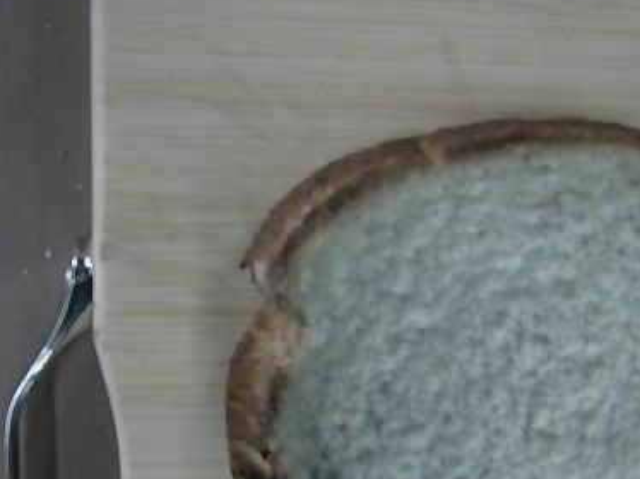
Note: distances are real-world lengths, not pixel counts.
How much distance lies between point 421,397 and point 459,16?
0.070 meters

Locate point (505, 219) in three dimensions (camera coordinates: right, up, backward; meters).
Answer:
(0.033, 0.004, -0.148)

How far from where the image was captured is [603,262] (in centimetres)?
15.3

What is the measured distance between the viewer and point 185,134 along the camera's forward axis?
14.0 centimetres

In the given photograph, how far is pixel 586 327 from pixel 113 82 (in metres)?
0.098

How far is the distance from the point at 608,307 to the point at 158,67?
9.4cm

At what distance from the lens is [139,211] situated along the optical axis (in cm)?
14.2

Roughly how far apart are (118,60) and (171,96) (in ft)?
0.036

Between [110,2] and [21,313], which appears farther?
[21,313]

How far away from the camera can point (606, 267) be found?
0.154 meters

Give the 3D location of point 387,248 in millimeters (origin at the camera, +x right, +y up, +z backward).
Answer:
(12, -2, -145)

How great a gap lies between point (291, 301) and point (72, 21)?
6.6 centimetres

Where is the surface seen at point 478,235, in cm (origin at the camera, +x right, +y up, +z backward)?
(2.8, 0.1, -14.8)

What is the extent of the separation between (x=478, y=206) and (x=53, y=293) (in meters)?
0.084

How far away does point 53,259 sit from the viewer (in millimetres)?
154

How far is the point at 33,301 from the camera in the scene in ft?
0.509

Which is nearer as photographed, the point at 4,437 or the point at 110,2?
the point at 110,2

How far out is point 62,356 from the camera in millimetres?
158

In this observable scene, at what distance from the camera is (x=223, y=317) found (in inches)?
5.89

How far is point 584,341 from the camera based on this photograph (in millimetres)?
155
